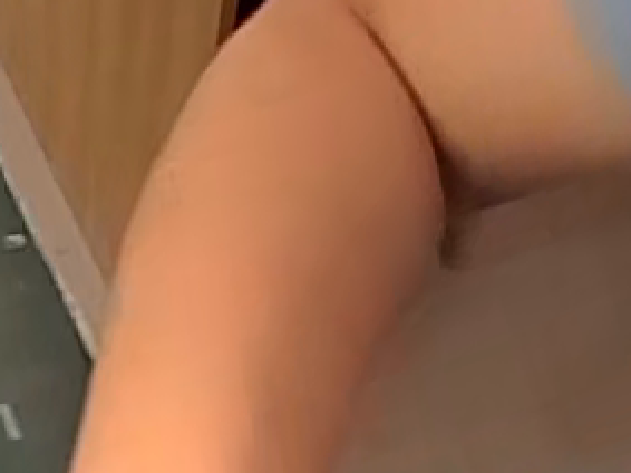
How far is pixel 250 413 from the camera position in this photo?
0.267m

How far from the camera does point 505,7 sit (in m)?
0.351

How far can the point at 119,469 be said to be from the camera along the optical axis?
0.266 meters

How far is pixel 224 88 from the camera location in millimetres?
348

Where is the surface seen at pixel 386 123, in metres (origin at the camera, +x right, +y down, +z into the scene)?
(0.017, -0.029, 0.345)

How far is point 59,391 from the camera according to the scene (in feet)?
1.069

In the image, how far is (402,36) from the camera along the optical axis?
0.357 metres

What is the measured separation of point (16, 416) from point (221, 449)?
83 mm

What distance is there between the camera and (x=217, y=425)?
10.38 inches

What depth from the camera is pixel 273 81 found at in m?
0.349

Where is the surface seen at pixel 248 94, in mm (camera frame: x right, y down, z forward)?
(-17, -37, 346)

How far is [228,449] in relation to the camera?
0.259m

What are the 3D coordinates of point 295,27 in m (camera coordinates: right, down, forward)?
(-0.006, -0.057, 0.367)
